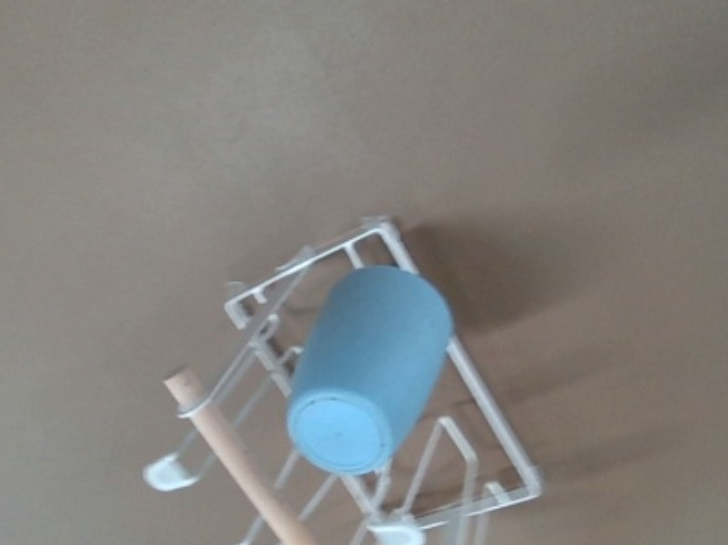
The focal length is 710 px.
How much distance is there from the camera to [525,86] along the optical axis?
1.336ft

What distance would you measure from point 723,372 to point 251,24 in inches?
14.12

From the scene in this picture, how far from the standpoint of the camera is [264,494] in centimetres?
33.7

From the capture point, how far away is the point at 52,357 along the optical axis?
0.578 meters

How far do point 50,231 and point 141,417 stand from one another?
0.167 meters

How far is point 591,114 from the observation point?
1.326 feet

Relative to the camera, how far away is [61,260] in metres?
0.536

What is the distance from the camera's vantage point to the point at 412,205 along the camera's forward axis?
45.0 cm

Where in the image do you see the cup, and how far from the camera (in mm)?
(368,368), 328 mm

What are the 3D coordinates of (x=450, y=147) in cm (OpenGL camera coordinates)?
(5.1, 7.3, -43.0)

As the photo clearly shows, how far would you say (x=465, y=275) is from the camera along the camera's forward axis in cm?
45.9

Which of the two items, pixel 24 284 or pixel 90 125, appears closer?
pixel 90 125

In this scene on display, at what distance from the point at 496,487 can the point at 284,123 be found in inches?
11.69

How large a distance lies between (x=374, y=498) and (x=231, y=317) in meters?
0.182

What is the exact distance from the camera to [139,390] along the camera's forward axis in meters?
0.569

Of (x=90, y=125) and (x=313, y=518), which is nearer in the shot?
(x=90, y=125)

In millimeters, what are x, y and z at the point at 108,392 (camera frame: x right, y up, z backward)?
(-211, -99, -578)

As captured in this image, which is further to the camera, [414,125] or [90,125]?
[90,125]
